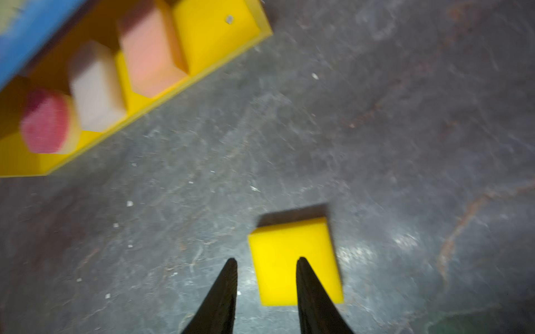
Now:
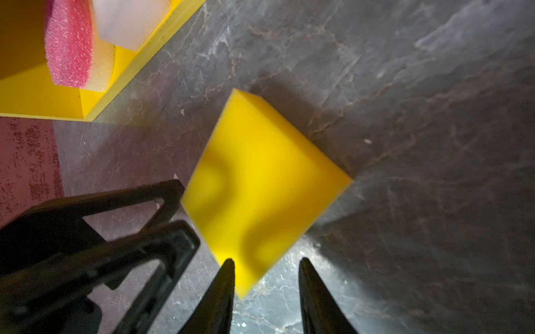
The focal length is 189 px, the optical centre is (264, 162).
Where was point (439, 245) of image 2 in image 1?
[234, 203]
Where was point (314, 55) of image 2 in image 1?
[194, 142]
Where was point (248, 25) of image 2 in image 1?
[168, 127]
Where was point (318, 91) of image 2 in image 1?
[197, 155]
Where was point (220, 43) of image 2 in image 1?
[155, 132]
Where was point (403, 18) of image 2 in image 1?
[217, 133]
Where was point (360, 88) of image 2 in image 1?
[209, 154]
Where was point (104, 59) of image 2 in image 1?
[75, 135]
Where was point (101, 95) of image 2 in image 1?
[65, 156]
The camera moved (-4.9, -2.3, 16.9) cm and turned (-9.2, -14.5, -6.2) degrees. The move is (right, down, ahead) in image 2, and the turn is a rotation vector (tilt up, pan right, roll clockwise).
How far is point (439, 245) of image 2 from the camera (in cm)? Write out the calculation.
Same point in image 1: (234, 203)
Lens distortion: small
Corrected for the turn = (234, 203) rotated by (9.2, 14.5, 6.2) degrees = (280, 171)
Parallax in x = 280 − 439 = -159 px
Pixels from centre = 280 − 264 = 16 px
Depth = (focal length × move right − pixels from centre × move ahead) ÷ parallax = (189 × (-4.9) − 16 × 16.9) ÷ (-159) = (-926.1 − 270.4) ÷ (-159) = -1196.5 ÷ (-159) = 7.5 cm
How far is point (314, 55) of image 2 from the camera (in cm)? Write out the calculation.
Same point in image 1: (194, 142)
Lens distortion: small, but non-square pixels can throw off triangulation
Estimated depth ≈ 9.9 cm
